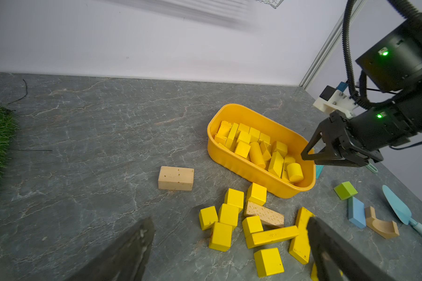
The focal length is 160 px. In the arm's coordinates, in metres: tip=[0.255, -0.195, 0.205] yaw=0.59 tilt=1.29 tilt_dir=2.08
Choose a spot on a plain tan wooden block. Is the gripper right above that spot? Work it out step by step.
Plain tan wooden block: pixel (264, 215)
Spot straight below the gripper: (187, 277)
Offset right in the picture: about 0.124 m
Offset up in the picture: about 0.086 m
Picture right, in the arm's axes = (cos(yaw), sin(yaw)) = (cos(0.59), sin(0.59)) = (0.831, 0.556)
Picture up, in the arm's axes = (-sin(yaw), cos(yaw)) = (-0.556, 0.831)
Move = offset right * picture right + offset up * picture up = 0.124 * (0.831, 0.556) + 0.086 * (-0.556, 0.831) = (0.055, 0.140) m
New position = tip + move = (0.255, -0.195) + (0.055, 0.140) = (0.310, -0.055) m
Length of the move = sqrt(0.055^2 + 0.140^2) = 0.150 m
Lined up (within 0.02 m)? 0.150 >= 0.02, so no
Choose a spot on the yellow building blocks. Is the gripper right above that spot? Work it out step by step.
Yellow building blocks: pixel (267, 261)
Spot straight below the gripper: (187, 277)
Offset right in the picture: about 0.109 m
Offset up in the picture: about 0.017 m
Picture right, in the arm's axes = (cos(yaw), sin(yaw)) = (cos(0.59), sin(0.59)) = (0.831, 0.556)
Picture up, in the arm's axes = (-sin(yaw), cos(yaw)) = (-0.556, 0.831)
Move = offset right * picture right + offset up * picture up = 0.109 * (0.831, 0.556) + 0.017 * (-0.556, 0.831) = (0.081, 0.075) m
New position = tip + move = (0.255, -0.195) + (0.081, 0.075) = (0.336, -0.120) m
Length of the move = sqrt(0.081^2 + 0.075^2) = 0.110 m
Lined up (within 0.02 m)? 0.110 >= 0.02, so no
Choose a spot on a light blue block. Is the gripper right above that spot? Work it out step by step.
Light blue block: pixel (356, 211)
Spot straight below the gripper: (187, 277)
Offset right in the picture: about 0.353 m
Offset up in the picture: about 0.116 m
Picture right, in the arm's axes = (cos(yaw), sin(yaw)) = (cos(0.59), sin(0.59)) = (0.831, 0.556)
Picture up, in the arm's axes = (-sin(yaw), cos(yaw)) = (-0.556, 0.831)
Move = offset right * picture right + offset up * picture up = 0.353 * (0.831, 0.556) + 0.116 * (-0.556, 0.831) = (0.229, 0.293) m
New position = tip + move = (0.255, -0.195) + (0.229, 0.293) = (0.484, 0.098) m
Length of the move = sqrt(0.229^2 + 0.293^2) = 0.372 m
Lined up (within 0.02 m)? 0.372 >= 0.02, so no
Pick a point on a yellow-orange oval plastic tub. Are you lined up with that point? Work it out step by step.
Yellow-orange oval plastic tub: pixel (242, 168)
Spot straight below the gripper: (187, 277)
Offset right in the picture: about 0.077 m
Offset up in the picture: about 0.159 m
Picture right, in the arm's axes = (cos(yaw), sin(yaw)) = (cos(0.59), sin(0.59)) = (0.831, 0.556)
Picture up, in the arm's axes = (-sin(yaw), cos(yaw)) = (-0.556, 0.831)
Move = offset right * picture right + offset up * picture up = 0.077 * (0.831, 0.556) + 0.159 * (-0.556, 0.831) = (-0.024, 0.175) m
New position = tip + move = (0.255, -0.195) + (-0.024, 0.175) = (0.231, -0.020) m
Length of the move = sqrt((-0.024)^2 + 0.175^2) = 0.177 m
Lined up (within 0.02 m)? 0.177 >= 0.02, so no
